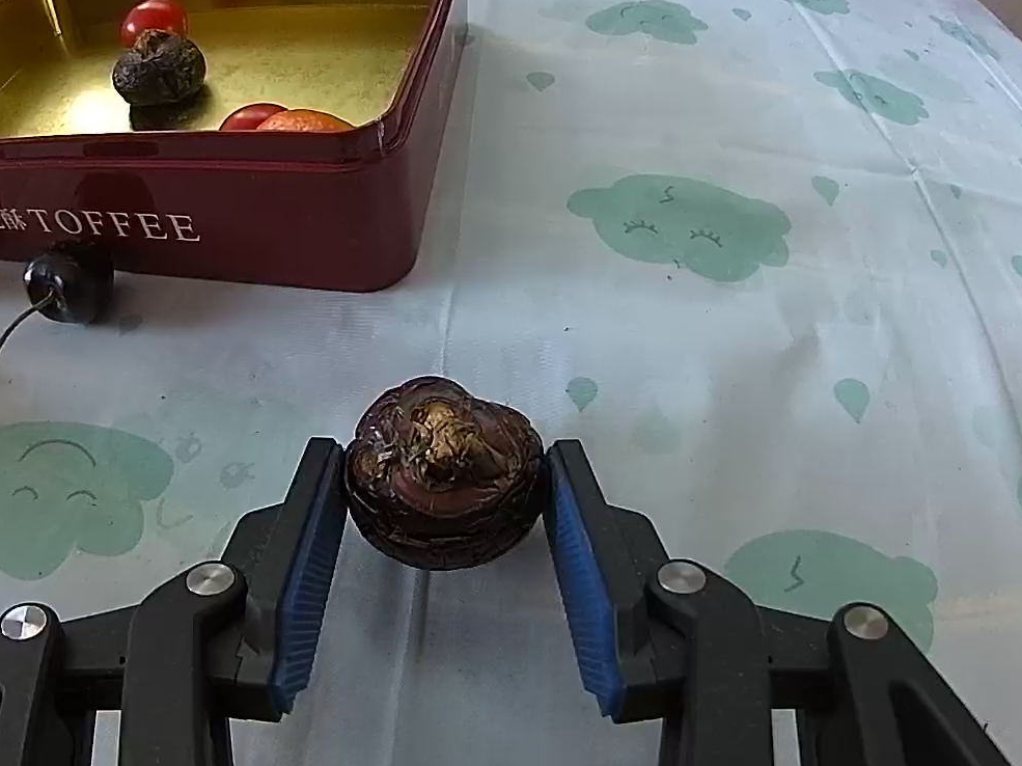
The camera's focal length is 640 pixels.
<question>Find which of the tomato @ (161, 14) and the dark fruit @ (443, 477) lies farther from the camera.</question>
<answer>Probably the tomato.</answer>
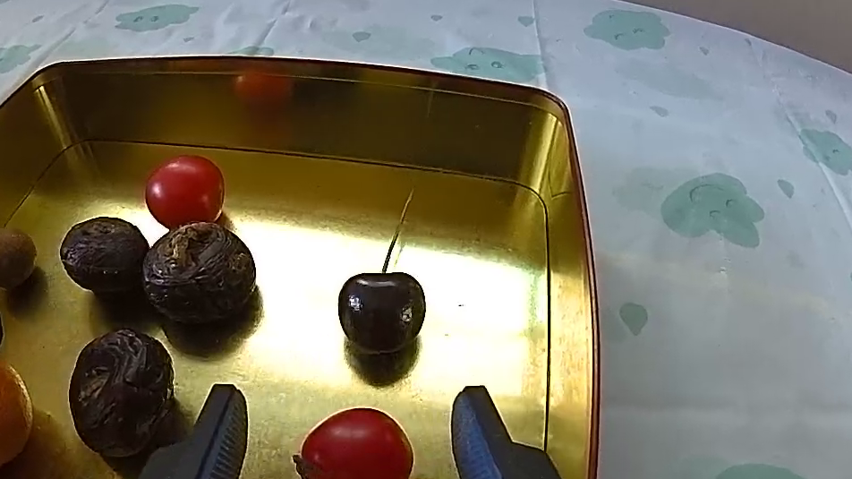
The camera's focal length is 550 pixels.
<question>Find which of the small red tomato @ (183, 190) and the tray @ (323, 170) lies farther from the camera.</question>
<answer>Probably the tray.</answer>
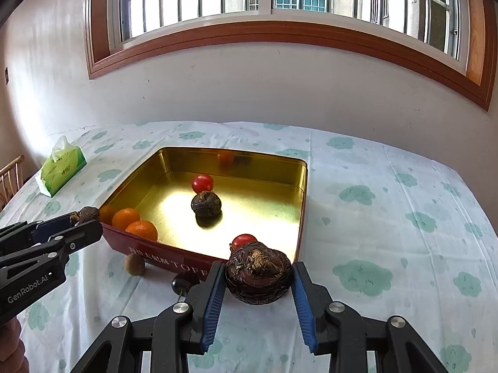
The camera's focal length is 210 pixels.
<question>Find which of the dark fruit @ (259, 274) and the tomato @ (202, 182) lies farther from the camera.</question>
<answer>Probably the tomato.</answer>
